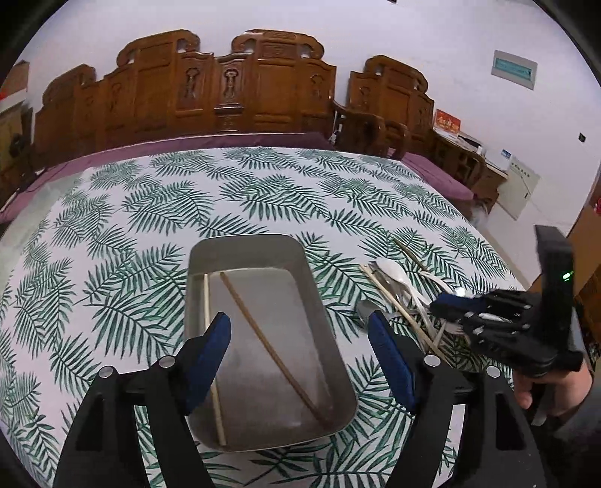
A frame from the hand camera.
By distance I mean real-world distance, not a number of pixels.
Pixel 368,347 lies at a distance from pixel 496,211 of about 195 cm.
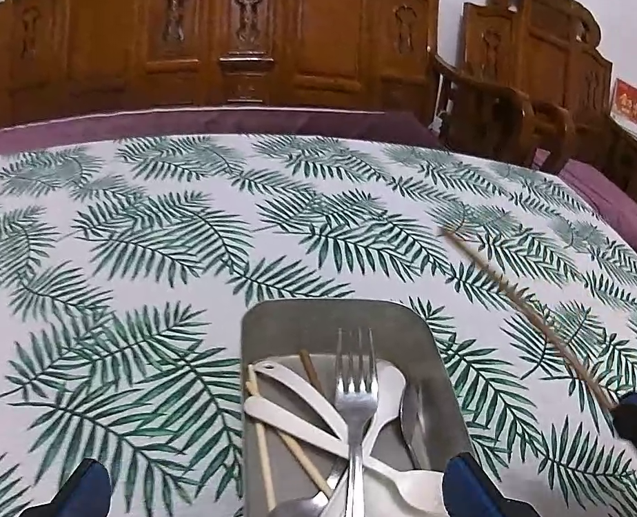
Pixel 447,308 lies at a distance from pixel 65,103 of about 129 cm.
